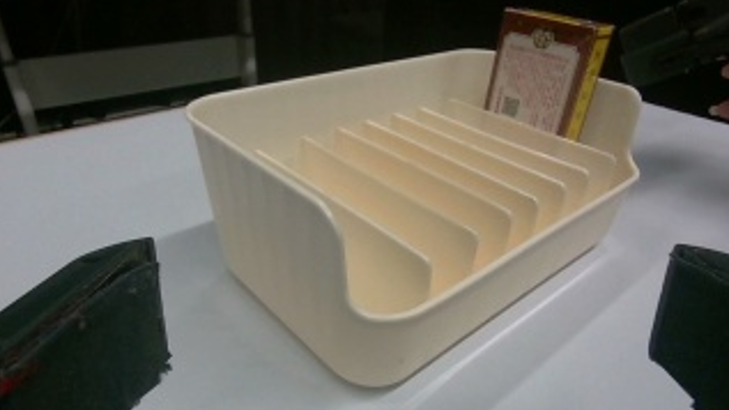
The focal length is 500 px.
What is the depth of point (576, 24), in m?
0.289
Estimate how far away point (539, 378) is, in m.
0.227
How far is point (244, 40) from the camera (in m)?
1.786
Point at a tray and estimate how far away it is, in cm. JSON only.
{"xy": [403, 206], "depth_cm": 24.1}
